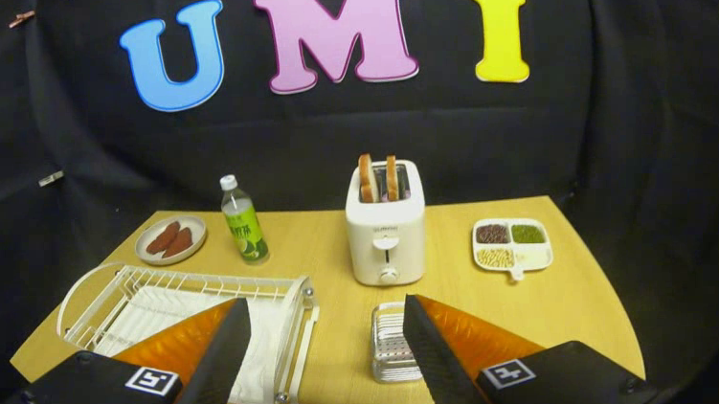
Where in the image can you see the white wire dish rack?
(157, 300)

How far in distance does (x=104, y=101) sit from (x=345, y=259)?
0.87m

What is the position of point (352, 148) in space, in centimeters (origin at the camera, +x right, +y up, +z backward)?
(-1.5, 15.1, -76.9)

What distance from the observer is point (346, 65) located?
65.1 cm

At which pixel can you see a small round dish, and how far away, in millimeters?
(170, 239), 672 millimeters

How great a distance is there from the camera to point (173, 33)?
57.3 centimetres

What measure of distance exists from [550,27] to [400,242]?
0.73 metres

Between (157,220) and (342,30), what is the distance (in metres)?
0.79

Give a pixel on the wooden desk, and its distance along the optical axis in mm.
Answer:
(339, 386), 351 mm

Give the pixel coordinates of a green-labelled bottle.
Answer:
(243, 221)

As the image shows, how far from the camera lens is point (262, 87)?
0.68 meters

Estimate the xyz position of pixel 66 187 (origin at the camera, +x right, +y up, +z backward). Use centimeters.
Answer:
(-107.0, 3.4, -77.7)

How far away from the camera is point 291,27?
59.3 cm

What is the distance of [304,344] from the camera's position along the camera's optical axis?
0.41 meters

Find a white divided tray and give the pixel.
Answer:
(513,245)

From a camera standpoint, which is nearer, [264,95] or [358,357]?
[358,357]

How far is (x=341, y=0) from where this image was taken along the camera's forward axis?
0.56 metres

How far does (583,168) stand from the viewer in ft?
2.61

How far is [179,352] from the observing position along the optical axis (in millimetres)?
86

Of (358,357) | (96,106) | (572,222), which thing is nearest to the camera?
(358,357)

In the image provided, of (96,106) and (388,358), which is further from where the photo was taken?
(96,106)

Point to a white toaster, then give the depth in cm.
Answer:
(385,233), 45.2 cm

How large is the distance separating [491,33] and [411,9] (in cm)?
20.6
